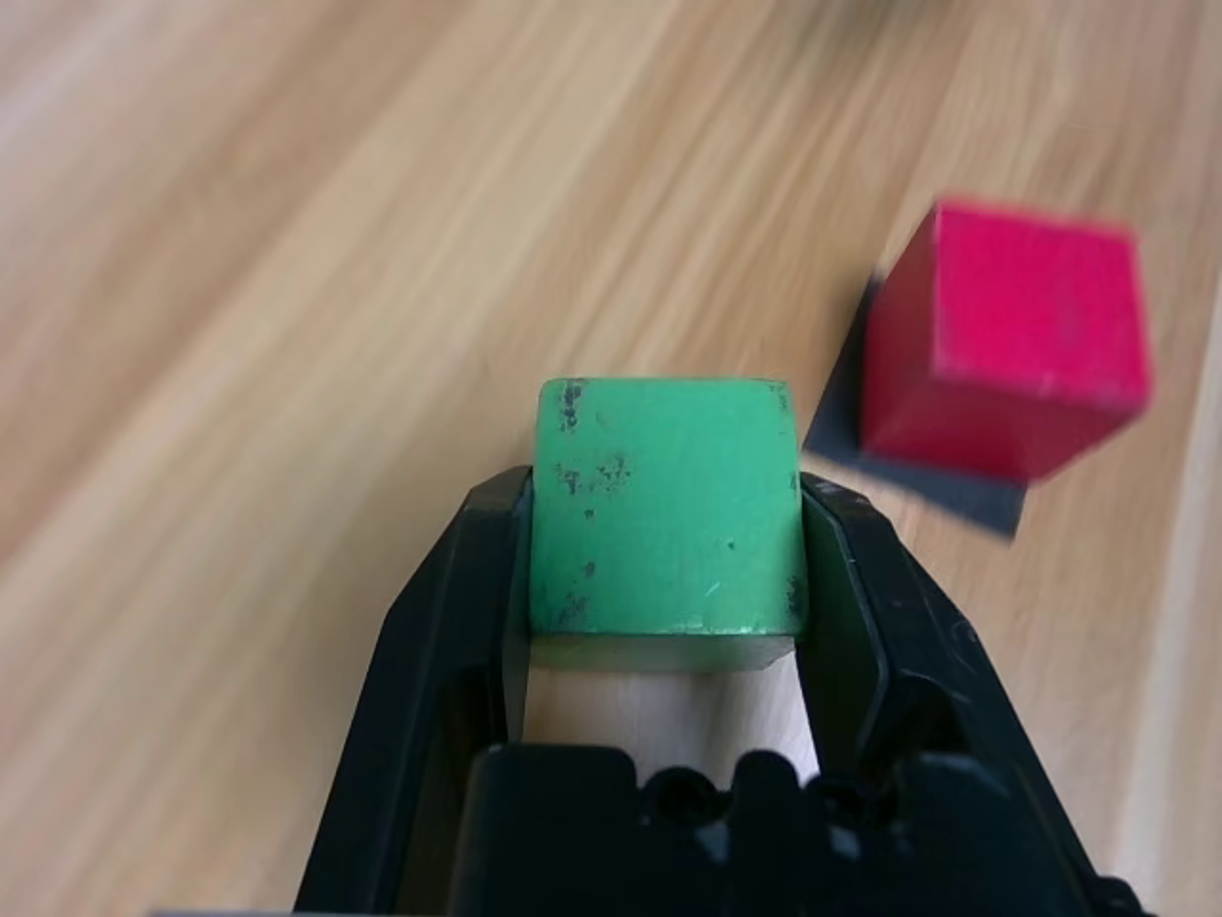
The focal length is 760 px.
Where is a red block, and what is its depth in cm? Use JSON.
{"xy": [1007, 354], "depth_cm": 13.5}
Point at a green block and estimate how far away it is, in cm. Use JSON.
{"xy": [669, 568], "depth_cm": 10.6}
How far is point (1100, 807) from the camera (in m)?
0.140
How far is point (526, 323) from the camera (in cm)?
18.0
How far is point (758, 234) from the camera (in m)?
0.193
